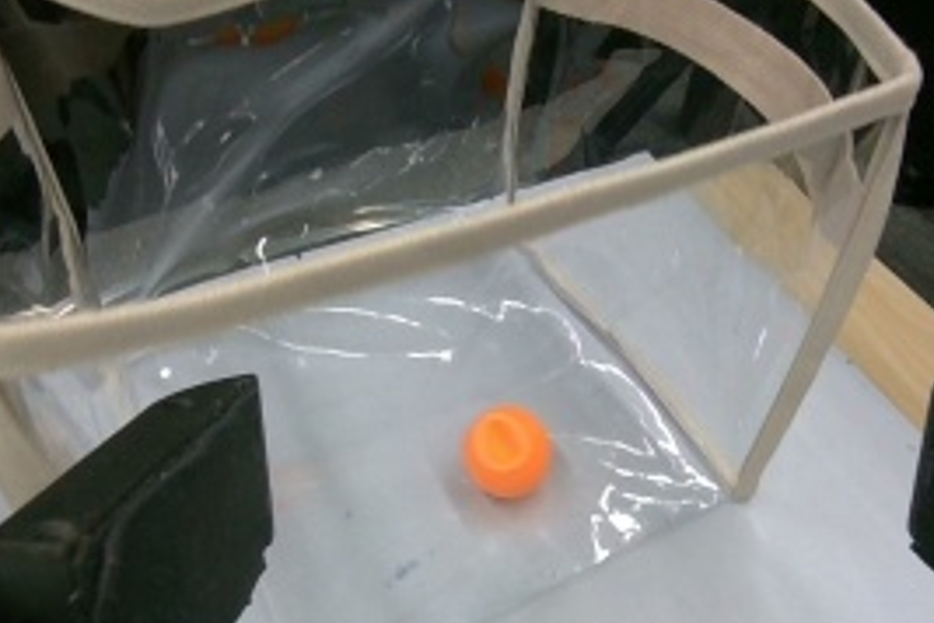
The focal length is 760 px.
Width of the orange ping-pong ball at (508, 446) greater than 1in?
yes
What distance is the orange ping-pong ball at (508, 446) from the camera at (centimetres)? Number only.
34.2
